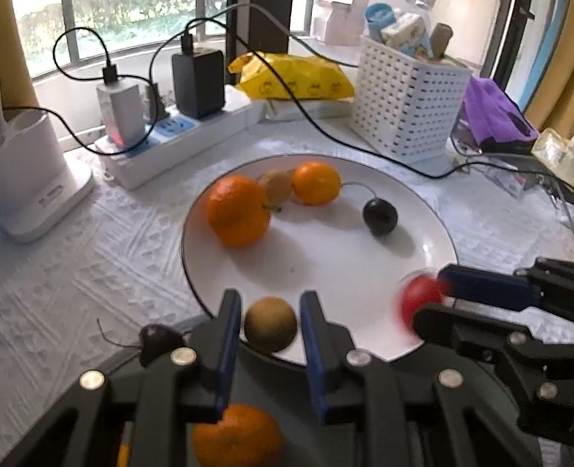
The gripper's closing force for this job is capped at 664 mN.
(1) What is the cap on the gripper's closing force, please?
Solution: 664 mN.
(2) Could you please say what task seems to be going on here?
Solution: Moving small round fruits with a gripper.
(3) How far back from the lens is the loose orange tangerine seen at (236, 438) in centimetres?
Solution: I'd estimate 10.0 cm.
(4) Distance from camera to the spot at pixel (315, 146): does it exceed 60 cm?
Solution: no
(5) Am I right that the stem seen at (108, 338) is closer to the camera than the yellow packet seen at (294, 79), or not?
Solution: yes
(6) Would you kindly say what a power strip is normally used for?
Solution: It is used to supply electricity to several plugged-in devices at once.
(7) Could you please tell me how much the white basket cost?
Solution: Sorry, the photo can't show that.
